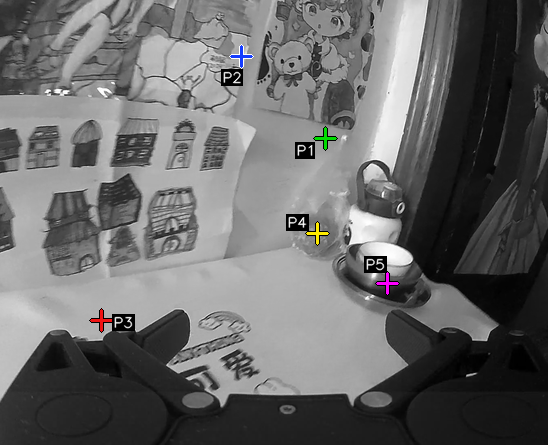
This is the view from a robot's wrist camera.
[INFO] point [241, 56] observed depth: 37.4 centimetres
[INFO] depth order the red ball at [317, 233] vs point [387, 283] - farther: The red ball at [317, 233]
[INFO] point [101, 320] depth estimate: 28.8 centimetres
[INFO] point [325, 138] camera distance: 54.3 centimetres
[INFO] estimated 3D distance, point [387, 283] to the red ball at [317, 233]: 16.4 centimetres
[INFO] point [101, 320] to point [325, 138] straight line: 46.6 centimetres
